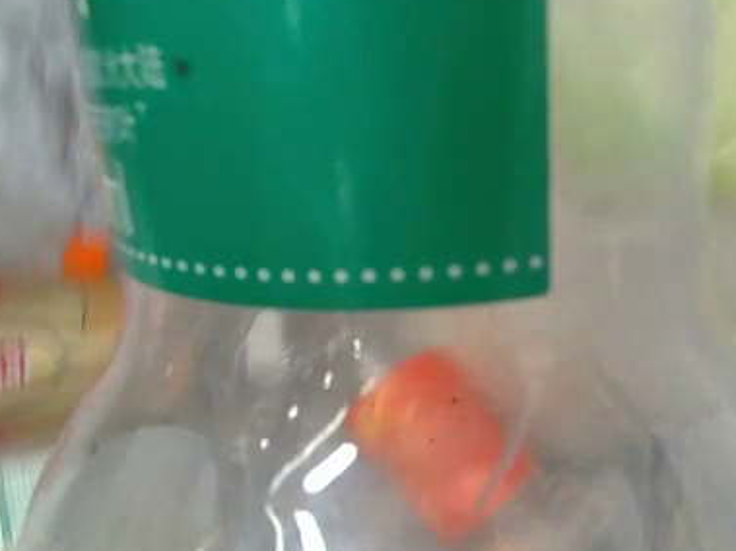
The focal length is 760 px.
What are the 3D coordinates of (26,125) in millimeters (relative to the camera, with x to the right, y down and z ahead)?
(-173, -76, 408)

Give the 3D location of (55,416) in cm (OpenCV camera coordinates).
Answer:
(-11.5, 5.3, 29.0)

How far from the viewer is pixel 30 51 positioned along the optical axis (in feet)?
1.41

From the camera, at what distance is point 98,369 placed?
29.8cm

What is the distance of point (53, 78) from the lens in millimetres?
425

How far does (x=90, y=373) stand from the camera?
11.67 inches

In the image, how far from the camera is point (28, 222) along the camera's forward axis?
38.4 centimetres

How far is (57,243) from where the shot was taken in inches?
15.11

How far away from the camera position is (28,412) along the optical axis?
28.6 centimetres

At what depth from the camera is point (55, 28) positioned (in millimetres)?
439

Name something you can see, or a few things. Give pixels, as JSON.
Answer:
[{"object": "green-labelled bottle", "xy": [323, 64]}]
